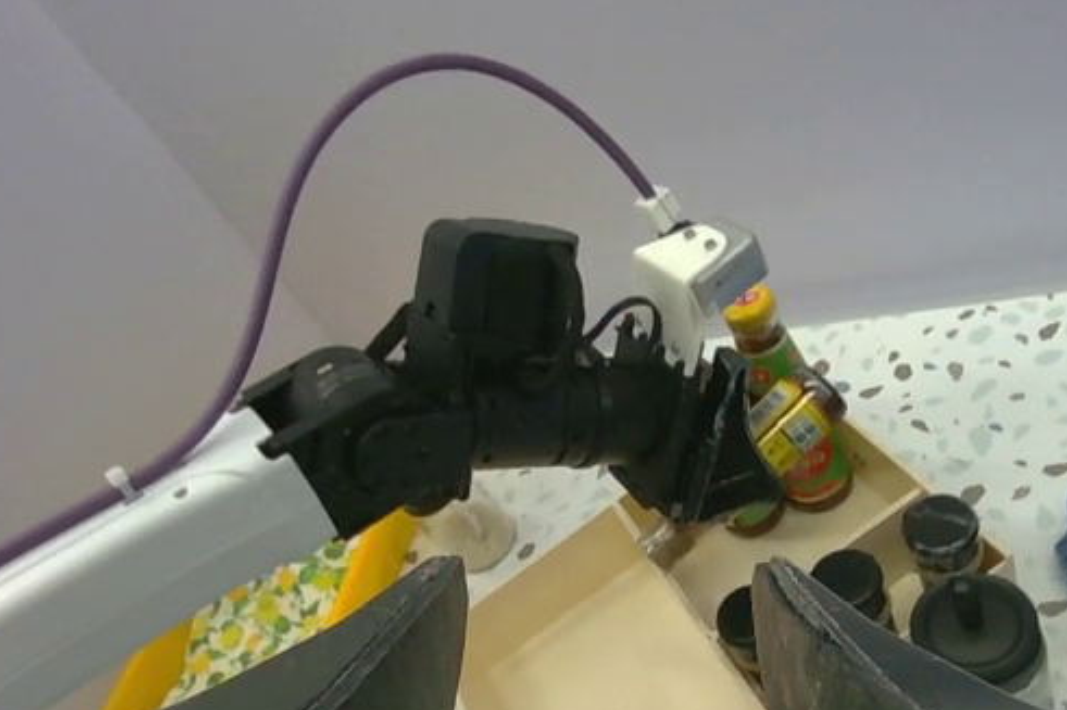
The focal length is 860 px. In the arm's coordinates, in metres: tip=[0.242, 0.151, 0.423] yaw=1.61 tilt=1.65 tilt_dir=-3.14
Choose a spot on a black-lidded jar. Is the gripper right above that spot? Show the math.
Black-lidded jar: pixel (939, 528)
Going straight down, the gripper lands: below the image
Error right in the image ≈ 0.061 m
Error up in the image ≈ 0.217 m
Image right, in the arm's axes = (cos(yaw), sin(yaw)) = (cos(1.61), sin(1.61)) = (-0.039, 0.999)
Image up, in the arm's axes = (-sin(yaw), cos(yaw)) = (-0.999, -0.039)
Move = error right · image right + error up · image up = 0.061 · (-0.039, 0.999) + 0.217 · (-0.999, -0.039) = (-0.219, 0.052) m
New position = tip + move = (0.242, 0.151) + (-0.219, 0.052) = (0.023, 0.203) m
Length of the move = √((-0.219)² + 0.052²) = 0.225 m
Lined up (within 0.02 m)? 0.225 ≥ 0.02, so no
